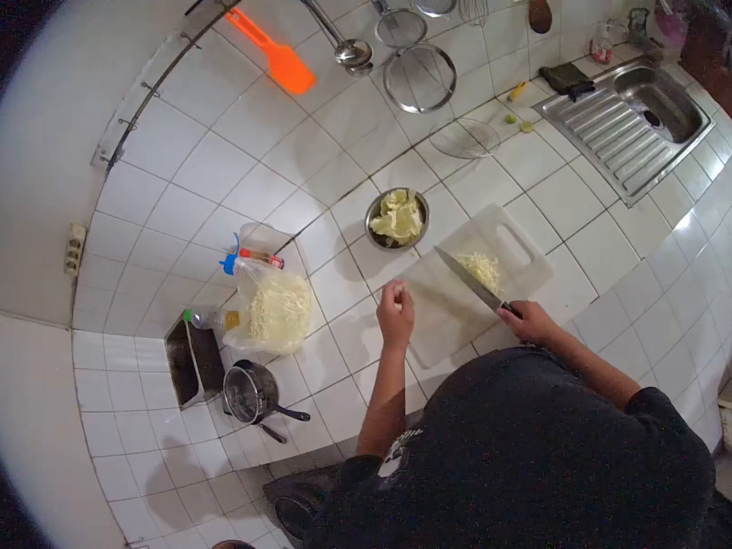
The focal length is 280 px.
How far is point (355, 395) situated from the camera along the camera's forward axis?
2.276 feet

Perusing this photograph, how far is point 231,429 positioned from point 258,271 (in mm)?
704

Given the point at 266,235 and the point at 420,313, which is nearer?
the point at 420,313

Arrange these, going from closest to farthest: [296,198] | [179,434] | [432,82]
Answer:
[432,82]
[296,198]
[179,434]

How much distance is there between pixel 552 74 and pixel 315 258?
97.0cm

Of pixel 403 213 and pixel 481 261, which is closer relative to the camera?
pixel 481 261

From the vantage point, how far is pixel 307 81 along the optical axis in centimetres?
46.0

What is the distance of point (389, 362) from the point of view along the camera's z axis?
54.4 cm

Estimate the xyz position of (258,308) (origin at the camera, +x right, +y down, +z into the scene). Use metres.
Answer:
(-0.321, 0.099, 0.787)

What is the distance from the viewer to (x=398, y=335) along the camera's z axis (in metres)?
0.557

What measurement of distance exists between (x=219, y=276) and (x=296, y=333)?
322mm

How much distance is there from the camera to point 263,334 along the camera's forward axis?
74.9 cm

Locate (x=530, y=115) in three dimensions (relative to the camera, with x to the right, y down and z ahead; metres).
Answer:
(0.453, -0.462, 0.605)

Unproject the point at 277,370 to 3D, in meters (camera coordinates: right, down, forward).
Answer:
(-0.289, 0.303, 0.830)

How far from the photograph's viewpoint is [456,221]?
2.142 ft

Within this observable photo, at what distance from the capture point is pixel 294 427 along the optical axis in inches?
29.82

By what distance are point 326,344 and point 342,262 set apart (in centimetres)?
23.3

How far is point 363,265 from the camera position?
0.748 meters

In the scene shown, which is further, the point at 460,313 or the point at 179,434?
the point at 179,434

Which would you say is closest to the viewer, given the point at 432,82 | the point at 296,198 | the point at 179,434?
the point at 432,82

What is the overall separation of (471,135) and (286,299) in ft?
2.222

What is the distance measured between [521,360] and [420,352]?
260mm

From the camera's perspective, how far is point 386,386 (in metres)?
0.514
